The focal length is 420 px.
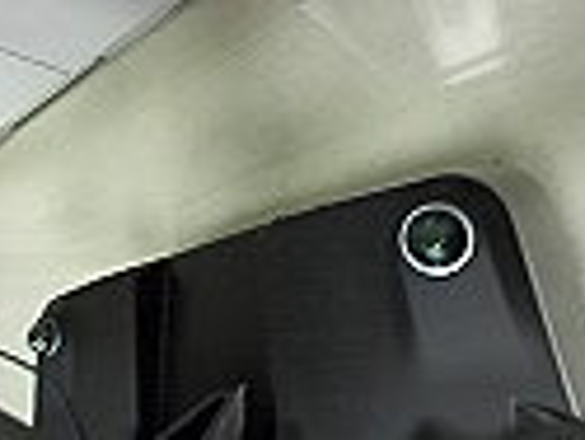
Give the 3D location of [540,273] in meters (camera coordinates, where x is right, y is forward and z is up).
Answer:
(0.171, 0.283, -0.037)

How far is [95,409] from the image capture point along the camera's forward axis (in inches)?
19.90

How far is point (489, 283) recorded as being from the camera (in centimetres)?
28.5

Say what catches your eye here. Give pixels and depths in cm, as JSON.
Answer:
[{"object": "pale speckled floor", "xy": [273, 152], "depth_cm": 75.0}]

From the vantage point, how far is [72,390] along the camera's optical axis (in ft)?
1.763

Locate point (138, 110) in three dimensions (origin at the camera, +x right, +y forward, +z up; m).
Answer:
(-0.340, 0.951, 0.244)

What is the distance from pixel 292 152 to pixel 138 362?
40.9 centimetres

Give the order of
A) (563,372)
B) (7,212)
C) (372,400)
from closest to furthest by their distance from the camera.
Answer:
(563,372)
(372,400)
(7,212)

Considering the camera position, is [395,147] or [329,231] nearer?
[329,231]

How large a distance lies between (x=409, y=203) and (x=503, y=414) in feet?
0.516

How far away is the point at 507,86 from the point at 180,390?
0.562 m

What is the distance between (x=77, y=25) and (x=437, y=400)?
0.891 m

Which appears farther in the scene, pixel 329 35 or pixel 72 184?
pixel 72 184

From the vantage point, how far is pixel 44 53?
885 millimetres

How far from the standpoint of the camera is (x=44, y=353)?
0.577m

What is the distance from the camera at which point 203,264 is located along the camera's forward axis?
51.8 centimetres

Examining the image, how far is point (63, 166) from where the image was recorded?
1112 mm

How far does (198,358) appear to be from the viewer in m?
0.481
